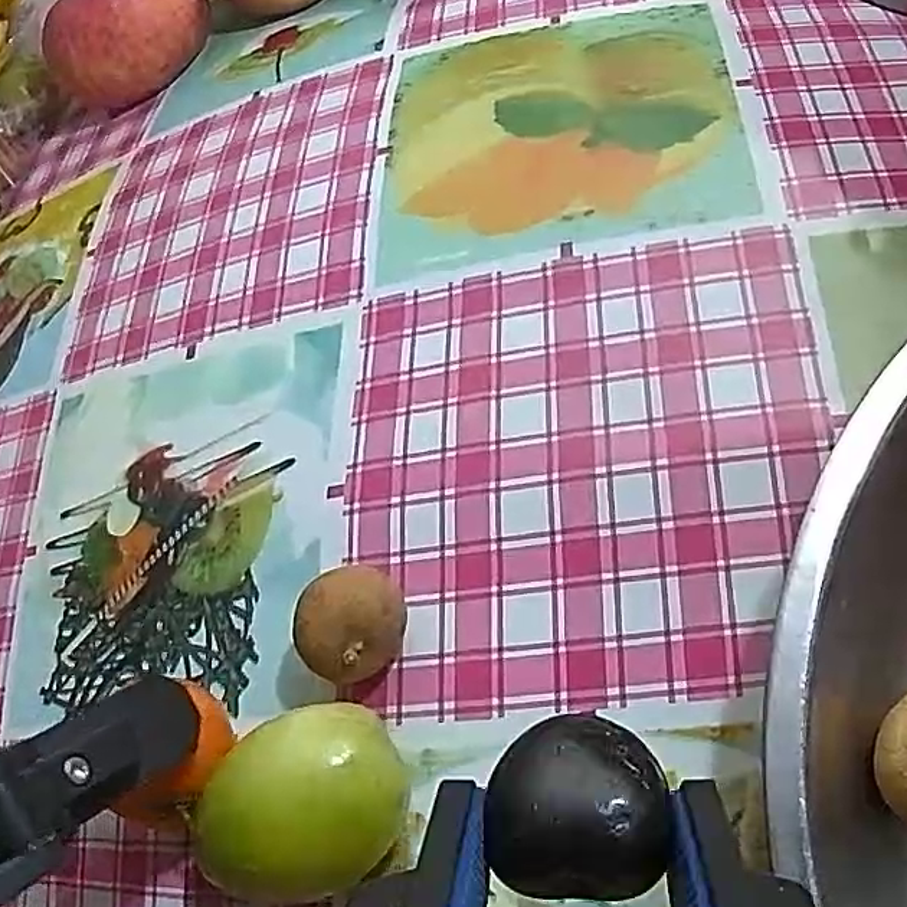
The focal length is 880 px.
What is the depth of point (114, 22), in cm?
29.1
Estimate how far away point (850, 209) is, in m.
0.22
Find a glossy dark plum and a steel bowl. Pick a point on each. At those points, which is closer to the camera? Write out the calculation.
Glossy dark plum: at (575, 809), depth ≈ 11.1 cm
Steel bowl: at (876, 485), depth ≈ 16.1 cm
Compare the depths: 11.1 < 16.1
Closer: glossy dark plum
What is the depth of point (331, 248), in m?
0.26
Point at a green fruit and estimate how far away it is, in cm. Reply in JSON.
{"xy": [303, 801], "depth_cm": 16.3}
